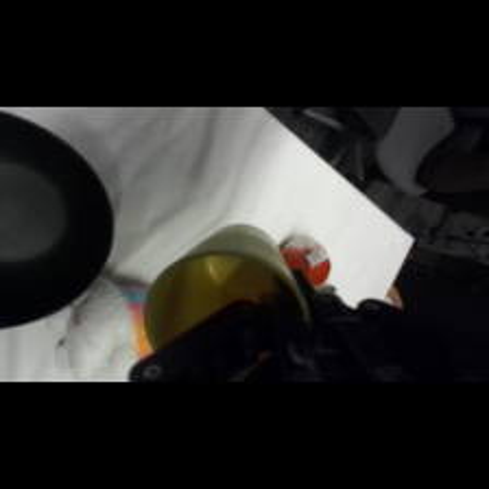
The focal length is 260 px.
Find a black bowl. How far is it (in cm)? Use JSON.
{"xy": [57, 221], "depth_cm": 27.0}
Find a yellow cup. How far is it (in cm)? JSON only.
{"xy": [177, 300], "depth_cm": 15.2}
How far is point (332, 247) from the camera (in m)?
0.50
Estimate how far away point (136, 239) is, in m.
0.32
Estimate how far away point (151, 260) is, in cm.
33.2
